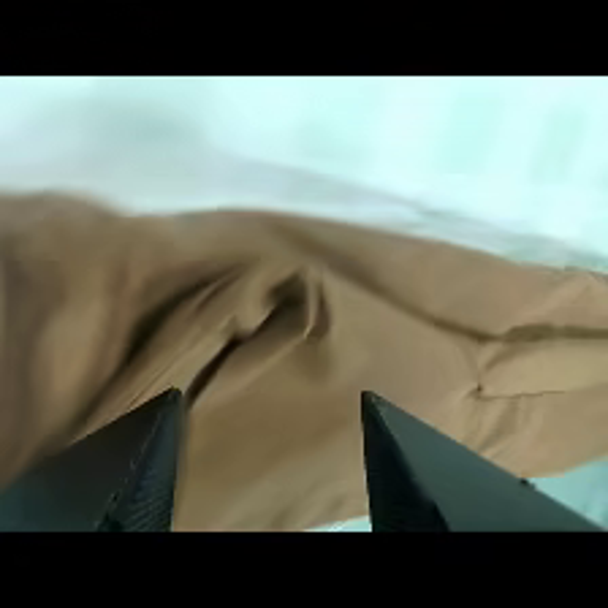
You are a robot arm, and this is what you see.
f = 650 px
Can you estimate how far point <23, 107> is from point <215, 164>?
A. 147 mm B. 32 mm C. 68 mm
C
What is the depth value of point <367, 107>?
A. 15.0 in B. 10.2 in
B
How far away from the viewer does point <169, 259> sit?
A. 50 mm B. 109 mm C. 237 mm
C
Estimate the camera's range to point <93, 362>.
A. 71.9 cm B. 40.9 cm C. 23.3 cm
C
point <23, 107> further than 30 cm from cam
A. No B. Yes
A
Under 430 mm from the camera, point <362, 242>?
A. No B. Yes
B
